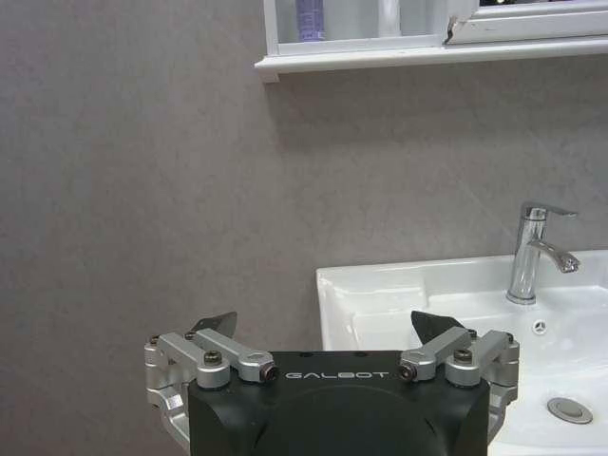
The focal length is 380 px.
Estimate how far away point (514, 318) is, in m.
0.676
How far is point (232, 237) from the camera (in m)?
0.757
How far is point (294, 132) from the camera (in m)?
0.707
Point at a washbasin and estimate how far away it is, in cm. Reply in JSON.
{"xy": [368, 303], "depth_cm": 72.5}
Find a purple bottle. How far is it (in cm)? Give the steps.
Pixel: (311, 28)
Edges: (297, 21), (323, 19)
Apparent size = √((323 - 297)² + (21 - 19)²) = 26 px
True size ≈ 4.1 cm
Depth = focal length · true size / apparent size = 380 · 4.1 / 26 = 59.9 cm
